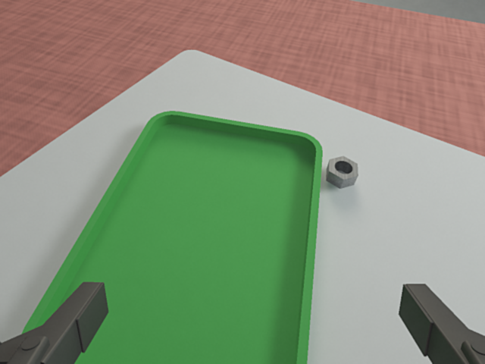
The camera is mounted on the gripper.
**Question:** Is the gripper to the left of the tray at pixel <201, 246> in the image? (Y/N)
**Answer:** N

**Question:** to point at pixel <229, 117> how must the gripper move in left right and up down
Roughly is fine. Spell it out.
**Answer:** Left by one inch, then up by two inches

**Question:** How far would the fingers have to move in a straight line to touch the nut? Roughly is fine. Spell it out.
**Answer:** Six inches

**Question:** State the lateral offset of pixel <111, 139> with respect to the gripper tips. Roughly is fine. Spell it out.
**Answer:** Left by four inches

**Question:** Pixel <236, 92>: left or right of the hand?
**Answer:** Left

**Question:** Along the gripper's pointing direction, how far is the fingertip plane from the tray? Roughly is fine. Spell it out.
**Answer:** Three inches

